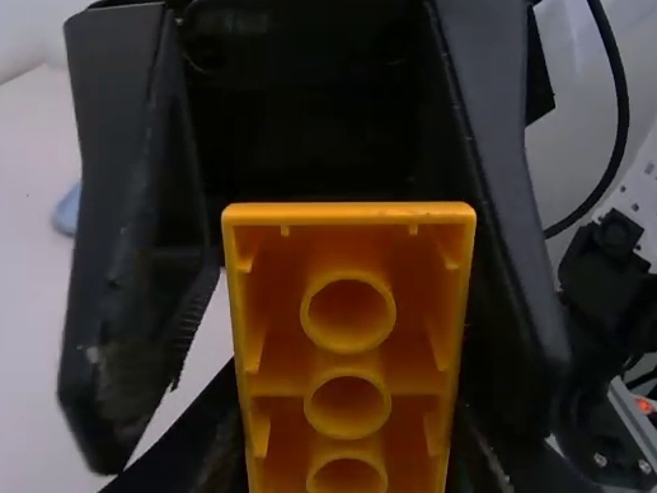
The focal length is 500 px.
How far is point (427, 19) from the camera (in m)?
0.101
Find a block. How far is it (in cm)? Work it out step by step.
Location: (347, 358)
Edges: (235, 347), (460, 347)
Span in the image = 460 - 235 = 225 px
True span ≈ 3.2 cm
Depth = focal length · true span / span in the image = 500 · 3.2 / 225 = 7.1 cm
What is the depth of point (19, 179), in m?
0.543
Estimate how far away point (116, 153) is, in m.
0.074
